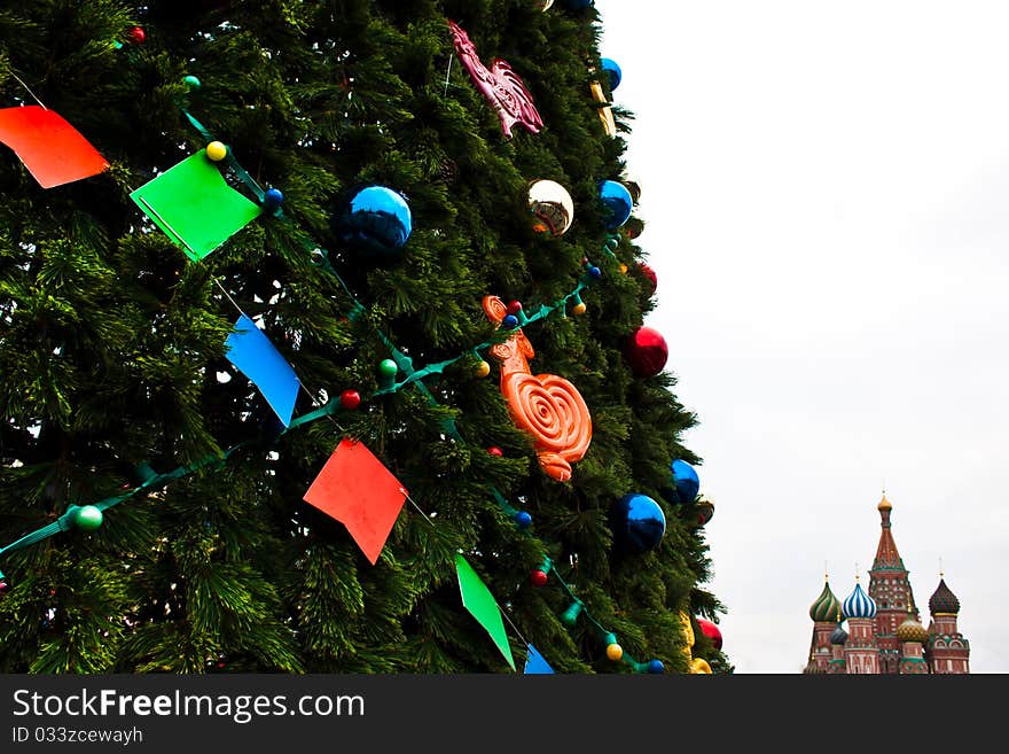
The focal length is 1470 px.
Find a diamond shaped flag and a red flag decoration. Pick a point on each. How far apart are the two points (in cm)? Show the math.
Diamond shaped flag: pixel (195, 206), depth ≈ 472.0 cm
Red flag decoration: pixel (359, 496), depth ≈ 479.2 cm
Difference in the image plane ≈ 106.9 cm
Depth difference = 479.2 - 472.0 = 7.2 cm
Distance = √(difference in the image plane² + depth difference²) = √(106.9² + 7.2²) = 107.1 cm
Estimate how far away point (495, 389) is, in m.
5.535
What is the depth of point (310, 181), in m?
5.112
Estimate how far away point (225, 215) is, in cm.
482.6
